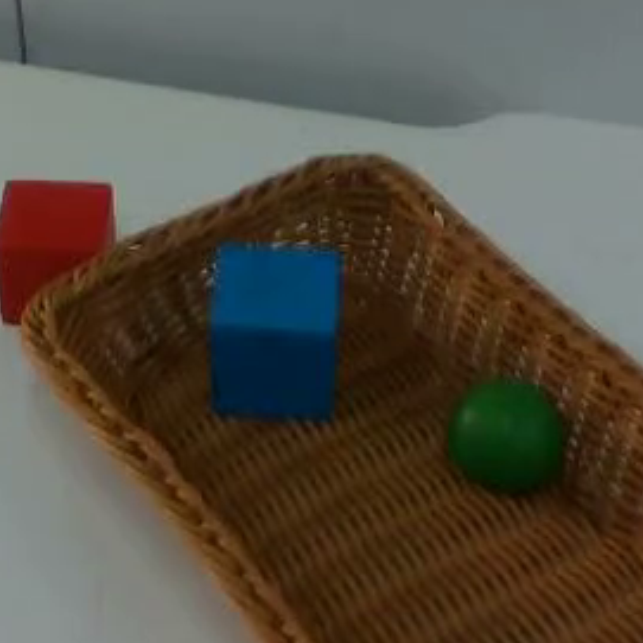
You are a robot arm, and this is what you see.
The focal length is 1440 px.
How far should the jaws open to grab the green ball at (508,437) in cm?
4.3 centimetres
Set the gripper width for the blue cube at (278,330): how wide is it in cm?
4.9 centimetres
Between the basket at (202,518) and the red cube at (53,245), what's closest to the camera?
the basket
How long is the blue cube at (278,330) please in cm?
7.0 centimetres
